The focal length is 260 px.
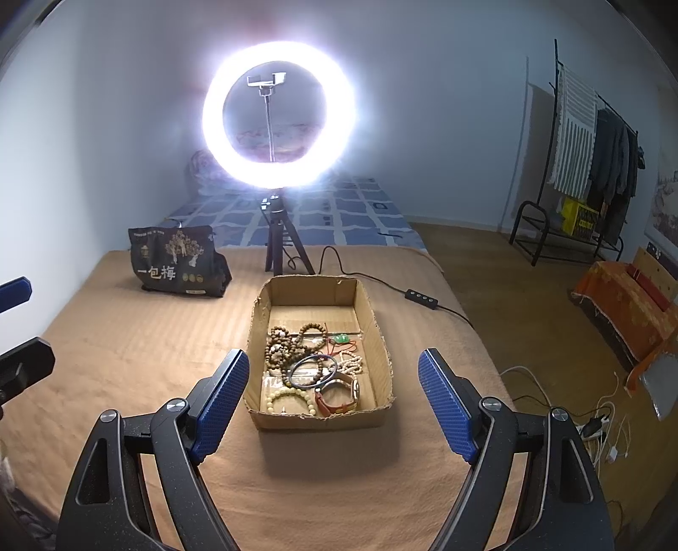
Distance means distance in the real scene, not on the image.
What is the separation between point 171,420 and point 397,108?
70.41 inches

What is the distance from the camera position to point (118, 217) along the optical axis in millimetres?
634

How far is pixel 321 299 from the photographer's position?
47.9cm

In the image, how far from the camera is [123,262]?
1.885 ft

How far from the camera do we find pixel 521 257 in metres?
1.48

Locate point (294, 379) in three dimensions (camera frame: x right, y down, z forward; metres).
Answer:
(-0.055, 0.137, 0.342)

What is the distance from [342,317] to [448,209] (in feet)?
5.49

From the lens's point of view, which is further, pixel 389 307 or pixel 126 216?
pixel 126 216

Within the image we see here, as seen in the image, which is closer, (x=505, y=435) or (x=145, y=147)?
(x=505, y=435)

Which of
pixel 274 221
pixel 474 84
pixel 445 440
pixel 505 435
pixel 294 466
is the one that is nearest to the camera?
pixel 505 435

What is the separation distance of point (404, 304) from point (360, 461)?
0.32 m

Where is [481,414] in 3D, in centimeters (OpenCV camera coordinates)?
(5.0, 4.5, 7.0)

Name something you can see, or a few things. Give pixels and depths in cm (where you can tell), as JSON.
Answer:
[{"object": "clothes rack", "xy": [593, 157]}, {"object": "black snack bag", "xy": [176, 260], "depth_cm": 46.4}, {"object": "cream bead bracelet", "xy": [292, 396]}, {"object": "tripod", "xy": [276, 220], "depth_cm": 46.0}, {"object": "open cardboard box", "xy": [373, 322], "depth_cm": 37.9}, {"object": "dark bangle", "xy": [313, 369]}]

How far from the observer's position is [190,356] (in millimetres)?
364

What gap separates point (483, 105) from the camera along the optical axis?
1277mm

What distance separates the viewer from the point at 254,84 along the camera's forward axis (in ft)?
1.04

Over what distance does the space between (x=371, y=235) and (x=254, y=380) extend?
1.987 ft

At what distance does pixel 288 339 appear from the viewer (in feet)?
1.30
